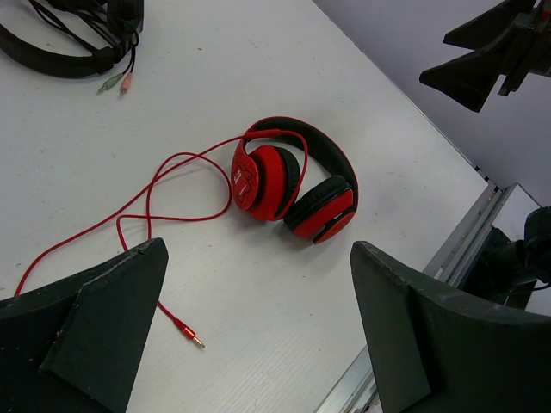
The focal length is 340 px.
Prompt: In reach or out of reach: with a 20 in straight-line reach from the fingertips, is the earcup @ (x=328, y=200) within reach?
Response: yes

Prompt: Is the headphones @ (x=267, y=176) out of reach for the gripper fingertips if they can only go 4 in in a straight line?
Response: yes

